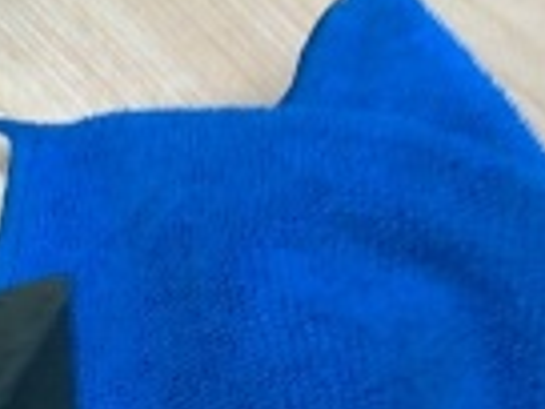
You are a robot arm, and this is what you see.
Please tell me the depth of point column 150, row 278 as seen from the camera.

Maybe 174mm.

Distance of the blue cloth at column 330, row 402 from the lens?

It's 155mm away.

Estimate the distance that separates point column 150, row 278 and the blue cloth at column 330, row 402.

That's roughly 45mm.

camera-to-point column 430, row 98 minus camera-to-point column 370, row 214?

It's 27mm farther away.

